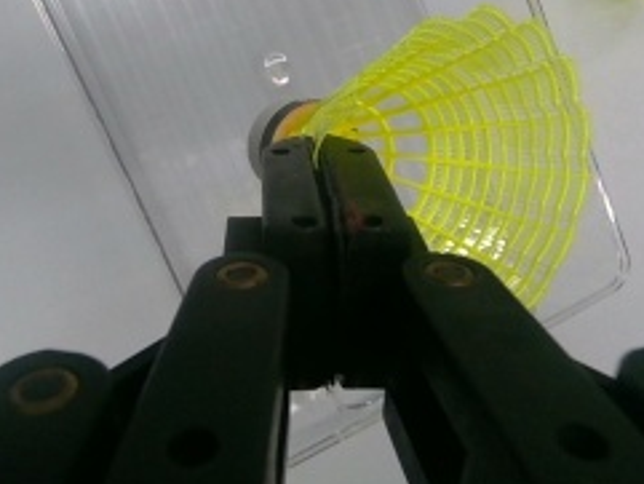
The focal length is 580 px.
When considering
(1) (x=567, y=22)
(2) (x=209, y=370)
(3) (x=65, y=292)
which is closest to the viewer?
(2) (x=209, y=370)

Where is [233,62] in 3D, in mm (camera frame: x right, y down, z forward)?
(-39, -79, 251)

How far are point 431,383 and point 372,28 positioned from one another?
0.224 meters

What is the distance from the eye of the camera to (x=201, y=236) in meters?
0.257

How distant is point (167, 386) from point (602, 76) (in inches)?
12.03

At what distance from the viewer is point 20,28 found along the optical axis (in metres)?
0.226

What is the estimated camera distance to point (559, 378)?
0.064 meters

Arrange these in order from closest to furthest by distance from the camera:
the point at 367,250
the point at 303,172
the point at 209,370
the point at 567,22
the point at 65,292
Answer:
the point at 209,370 < the point at 367,250 < the point at 303,172 < the point at 65,292 < the point at 567,22

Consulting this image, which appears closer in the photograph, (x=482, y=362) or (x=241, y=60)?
(x=482, y=362)

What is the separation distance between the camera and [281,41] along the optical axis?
0.256 meters

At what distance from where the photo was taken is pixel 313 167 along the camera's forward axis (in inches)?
4.74

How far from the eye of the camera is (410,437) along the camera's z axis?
8.2 centimetres

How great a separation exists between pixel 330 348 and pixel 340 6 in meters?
0.210

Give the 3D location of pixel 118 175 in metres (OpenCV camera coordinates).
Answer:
(-0.088, -0.029, 0.244)

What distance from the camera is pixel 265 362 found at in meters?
0.064

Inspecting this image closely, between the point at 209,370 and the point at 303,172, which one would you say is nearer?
the point at 209,370

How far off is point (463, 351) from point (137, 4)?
0.738 ft

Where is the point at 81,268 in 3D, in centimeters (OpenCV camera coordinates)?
(-10.4, 1.2, 24.5)

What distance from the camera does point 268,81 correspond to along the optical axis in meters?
0.256

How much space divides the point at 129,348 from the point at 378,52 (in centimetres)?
17.6

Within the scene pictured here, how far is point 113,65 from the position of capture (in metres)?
0.238

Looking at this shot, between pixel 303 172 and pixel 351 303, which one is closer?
pixel 351 303
